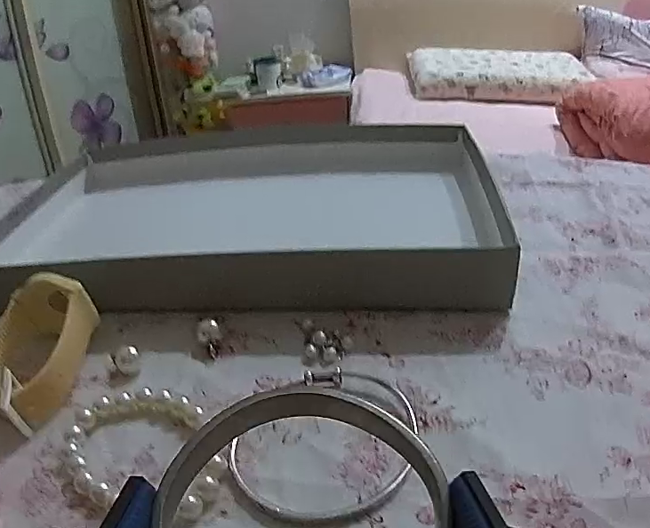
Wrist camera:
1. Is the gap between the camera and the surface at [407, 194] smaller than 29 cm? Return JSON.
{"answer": false}
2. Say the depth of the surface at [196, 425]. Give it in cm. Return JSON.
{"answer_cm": 20}
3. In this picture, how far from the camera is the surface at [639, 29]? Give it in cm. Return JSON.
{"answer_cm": 179}
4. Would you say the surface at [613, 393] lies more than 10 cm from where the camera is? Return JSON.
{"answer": true}
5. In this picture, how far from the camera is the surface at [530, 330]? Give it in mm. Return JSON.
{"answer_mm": 243}
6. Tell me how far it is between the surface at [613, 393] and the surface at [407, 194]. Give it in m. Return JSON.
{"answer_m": 0.21}
